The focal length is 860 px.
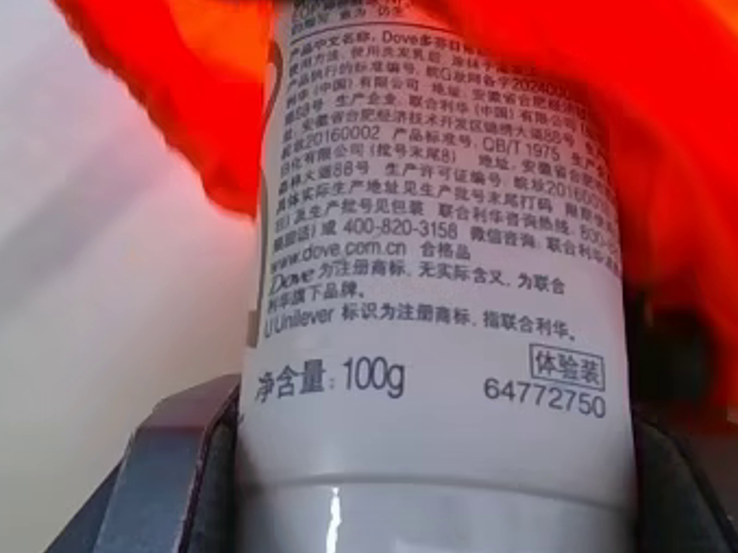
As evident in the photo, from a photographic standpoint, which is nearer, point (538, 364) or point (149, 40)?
point (538, 364)

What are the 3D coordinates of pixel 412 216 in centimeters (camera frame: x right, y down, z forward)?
(0.4, -0.6, 8.4)

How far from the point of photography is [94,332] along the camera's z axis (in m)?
0.158

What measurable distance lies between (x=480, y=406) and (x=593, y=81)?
3.8 cm

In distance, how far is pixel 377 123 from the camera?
0.090 meters

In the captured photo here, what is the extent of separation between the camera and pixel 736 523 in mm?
64

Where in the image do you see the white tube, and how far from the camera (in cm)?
[432, 362], 7.5 cm

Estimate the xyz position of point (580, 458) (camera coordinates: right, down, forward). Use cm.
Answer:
(1.8, 1.6, 7.4)

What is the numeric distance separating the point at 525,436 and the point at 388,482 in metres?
0.013

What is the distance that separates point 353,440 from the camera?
0.072 m

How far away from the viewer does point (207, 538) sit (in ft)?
0.220

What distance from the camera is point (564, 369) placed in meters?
0.078

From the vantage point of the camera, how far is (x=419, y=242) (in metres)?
0.082

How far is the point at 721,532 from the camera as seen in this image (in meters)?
0.065

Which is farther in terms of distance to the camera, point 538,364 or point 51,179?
point 51,179

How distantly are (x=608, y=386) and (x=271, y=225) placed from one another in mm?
37

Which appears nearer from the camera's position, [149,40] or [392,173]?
[392,173]
